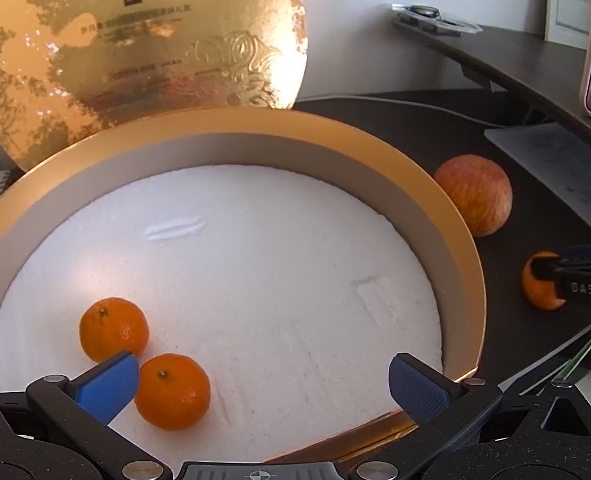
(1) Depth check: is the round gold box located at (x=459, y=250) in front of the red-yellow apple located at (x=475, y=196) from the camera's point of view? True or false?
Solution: true
